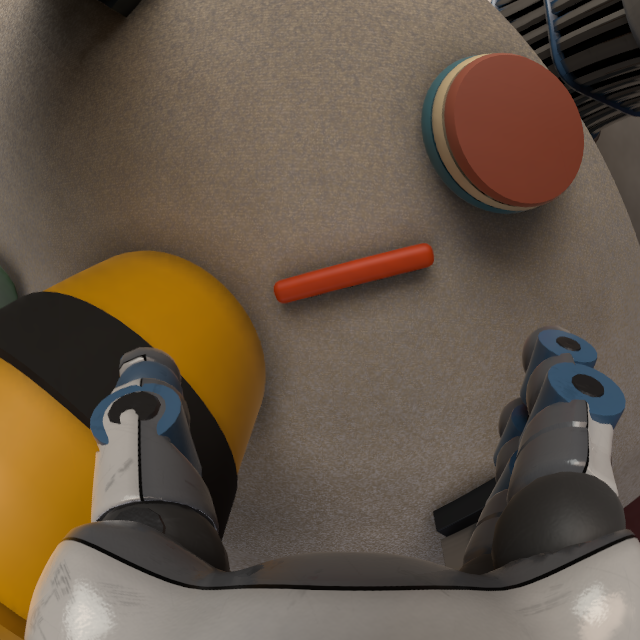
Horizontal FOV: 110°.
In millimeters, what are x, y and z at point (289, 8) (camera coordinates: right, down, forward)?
(-27, -278, 203)

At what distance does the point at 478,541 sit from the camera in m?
0.063

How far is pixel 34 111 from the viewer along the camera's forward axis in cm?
23.8

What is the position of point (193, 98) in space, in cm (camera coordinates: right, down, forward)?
(-11.6, -20.4, 24.3)

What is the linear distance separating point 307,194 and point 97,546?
0.285m

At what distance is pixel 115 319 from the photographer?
180 mm

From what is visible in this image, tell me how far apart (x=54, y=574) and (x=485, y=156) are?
0.933ft

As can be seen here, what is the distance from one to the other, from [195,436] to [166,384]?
10.6 centimetres

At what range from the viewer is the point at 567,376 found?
0.214 ft

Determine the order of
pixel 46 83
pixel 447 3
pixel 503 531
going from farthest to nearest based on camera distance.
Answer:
pixel 46 83, pixel 447 3, pixel 503 531

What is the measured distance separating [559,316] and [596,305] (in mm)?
58

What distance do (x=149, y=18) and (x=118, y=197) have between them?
19.7 centimetres

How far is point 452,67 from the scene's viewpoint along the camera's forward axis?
0.205m

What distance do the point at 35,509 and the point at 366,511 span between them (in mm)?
467

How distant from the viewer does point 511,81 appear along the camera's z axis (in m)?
0.175

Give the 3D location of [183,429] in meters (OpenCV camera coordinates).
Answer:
(-0.035, 0.028, 0.077)

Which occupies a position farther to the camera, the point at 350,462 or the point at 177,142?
the point at 350,462

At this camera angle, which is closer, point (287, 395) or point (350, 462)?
point (287, 395)

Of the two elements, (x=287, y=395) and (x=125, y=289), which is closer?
(x=125, y=289)

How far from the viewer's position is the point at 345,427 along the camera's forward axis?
1.252ft

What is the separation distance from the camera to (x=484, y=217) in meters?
0.272

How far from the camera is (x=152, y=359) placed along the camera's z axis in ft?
0.341

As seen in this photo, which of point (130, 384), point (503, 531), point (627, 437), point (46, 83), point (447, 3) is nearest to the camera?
point (503, 531)
